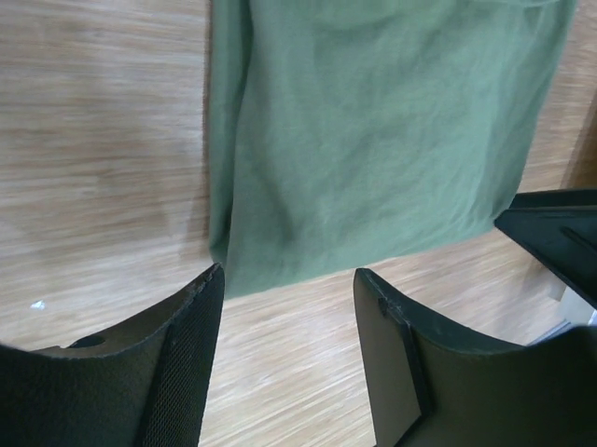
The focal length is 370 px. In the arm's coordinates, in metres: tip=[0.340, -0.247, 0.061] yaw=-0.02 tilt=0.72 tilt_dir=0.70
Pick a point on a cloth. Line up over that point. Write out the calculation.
Cloth: at (374, 121)
Going straight down, the gripper lands at: (259, 244)
Gap right in the image ~ 0.065 m
Gap up in the image ~ 0.051 m
Image right, in the arm's axes = (cos(yaw), sin(yaw)) = (cos(-0.02), sin(-0.02)) = (1.000, -0.020)
Image up, in the arm's axes = (-sin(yaw), cos(yaw)) = (0.020, 1.000)
Move = gap right * image right + gap up * image up = 0.065 * (1.000, -0.020) + 0.051 * (0.020, 1.000) = (0.066, 0.050) m
New position = tip + move = (0.340, -0.247) + (0.066, 0.050) = (0.406, -0.197) m
Distance to move = sqrt(0.066**2 + 0.050**2) = 0.083 m
Lined up to begin with (within 0.02 m)? 0.083 >= 0.02, so no
